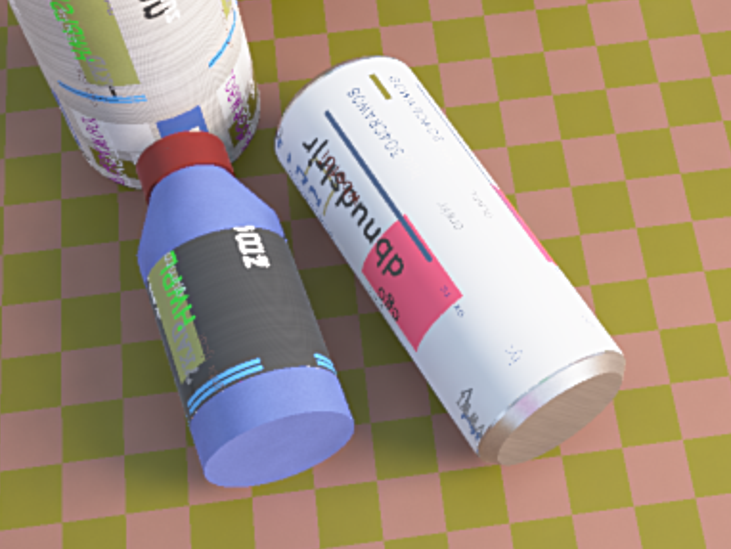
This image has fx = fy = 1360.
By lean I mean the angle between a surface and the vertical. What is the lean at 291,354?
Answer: 58°
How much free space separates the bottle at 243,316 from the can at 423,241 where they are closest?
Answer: 1.1 centimetres
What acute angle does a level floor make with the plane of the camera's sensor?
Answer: 28°
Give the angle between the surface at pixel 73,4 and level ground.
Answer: 90°
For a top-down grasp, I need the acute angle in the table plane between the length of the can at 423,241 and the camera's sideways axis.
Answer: 60°
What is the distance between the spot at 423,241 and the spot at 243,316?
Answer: 5.8 centimetres
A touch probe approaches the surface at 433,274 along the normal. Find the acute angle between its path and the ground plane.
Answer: 62°
